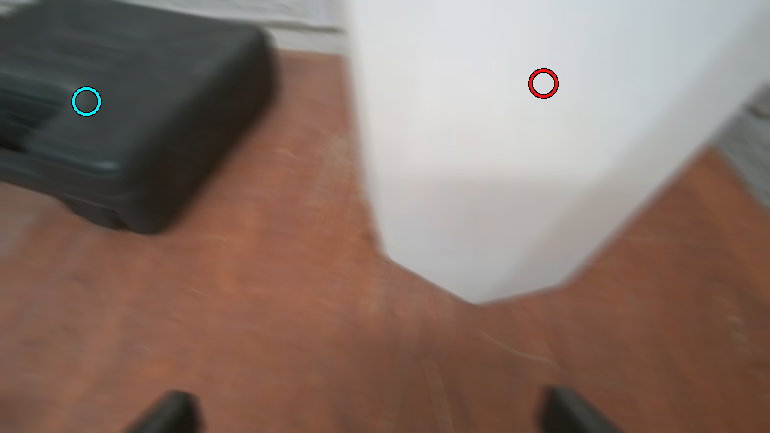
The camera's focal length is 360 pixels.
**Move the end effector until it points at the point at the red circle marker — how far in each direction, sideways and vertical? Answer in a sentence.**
Jog 49 mm right and 71 mm up.

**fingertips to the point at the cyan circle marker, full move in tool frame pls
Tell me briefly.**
186 mm left, 40 mm up and 170 mm forward.

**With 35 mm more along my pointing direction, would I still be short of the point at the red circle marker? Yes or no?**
yes

